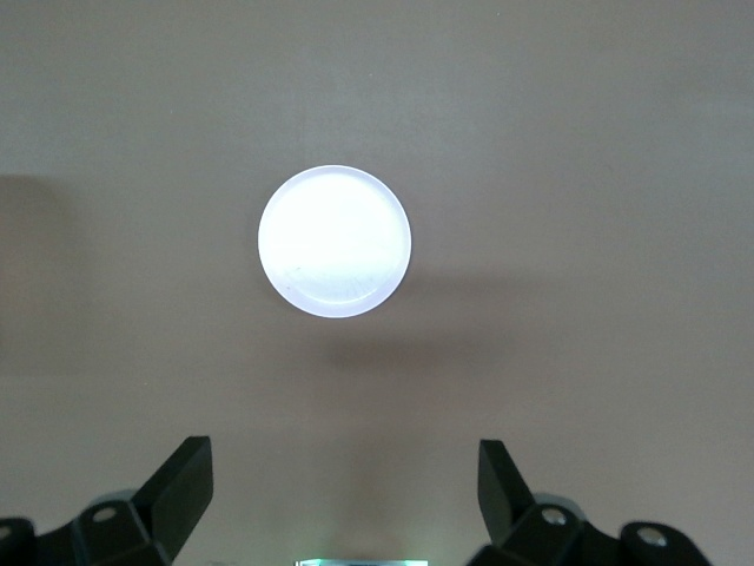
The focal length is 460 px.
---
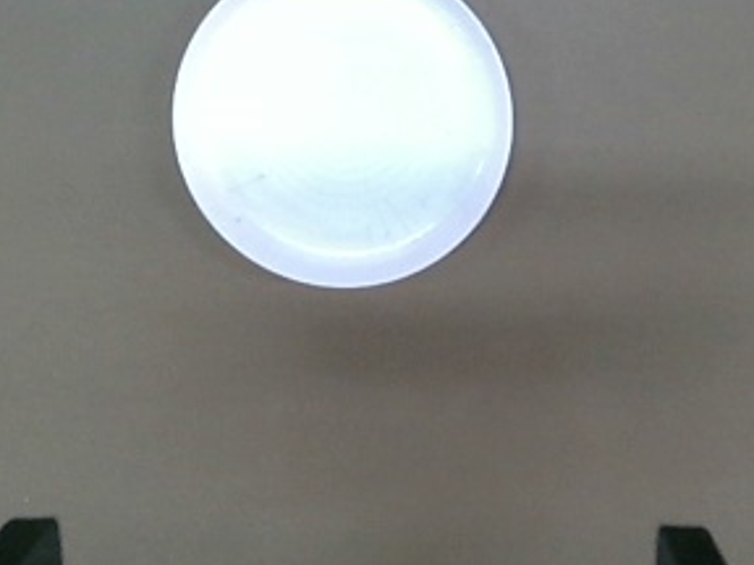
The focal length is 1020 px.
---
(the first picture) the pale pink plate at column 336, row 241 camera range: 56.1 cm
